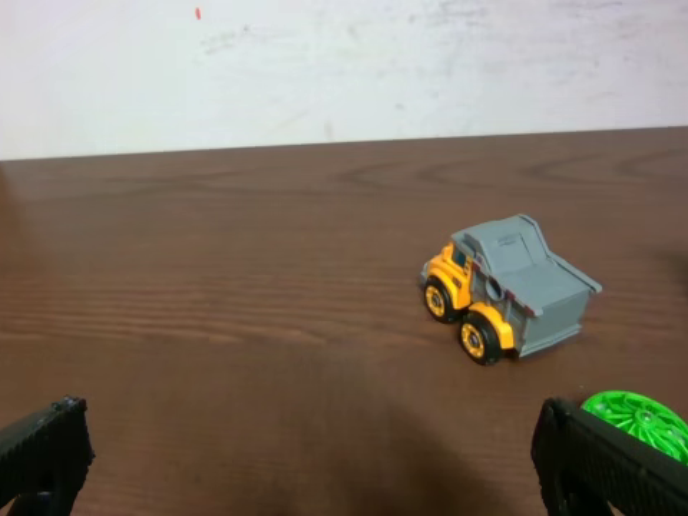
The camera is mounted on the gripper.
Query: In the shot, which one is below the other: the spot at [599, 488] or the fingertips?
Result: The spot at [599, 488]
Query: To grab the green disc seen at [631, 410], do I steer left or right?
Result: Right
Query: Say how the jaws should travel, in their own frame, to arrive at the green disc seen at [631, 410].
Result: Right: 7 inches, then down: 4 inches, then forward: 4 inches
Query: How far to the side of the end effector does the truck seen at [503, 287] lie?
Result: Right: 5 inches
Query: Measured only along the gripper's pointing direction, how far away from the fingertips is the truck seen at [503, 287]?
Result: 6 inches
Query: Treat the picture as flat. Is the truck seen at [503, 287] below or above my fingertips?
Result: Above
